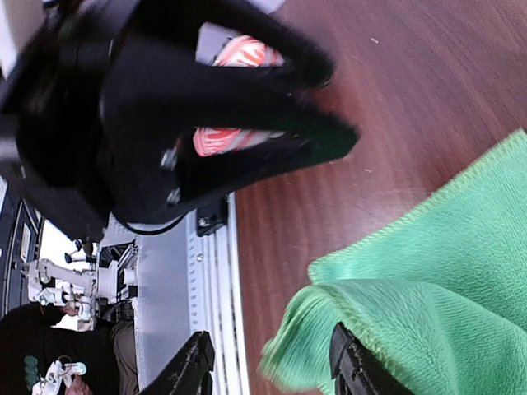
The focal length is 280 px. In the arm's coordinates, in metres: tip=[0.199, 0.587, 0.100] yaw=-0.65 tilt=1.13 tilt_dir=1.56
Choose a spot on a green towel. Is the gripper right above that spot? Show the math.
Green towel: pixel (429, 291)
Going straight down, the gripper lands at: (299, 341)
Gap right in the picture ≈ 0.042 m
Gap up in the picture ≈ 0.014 m
Picture right, in the arm's axes = (cos(yaw), sin(yaw)) = (cos(-0.65), sin(-0.65)) = (0.796, -0.605)
Picture up, in the arm's axes = (-sin(yaw), cos(yaw)) = (0.605, 0.796)
Move = gap right × picture right + gap up × picture up = 0.042 × (0.796, -0.605) + 0.014 × (0.605, 0.796) = (0.042, -0.014) m
New position = tip + move = (0.199, 0.587) + (0.042, -0.014) = (0.241, 0.573) m
Distance to move = √(0.042² + (-0.014)²) = 0.044 m
Lined up (within 0.02 m)? 0.044 ≥ 0.02, so no
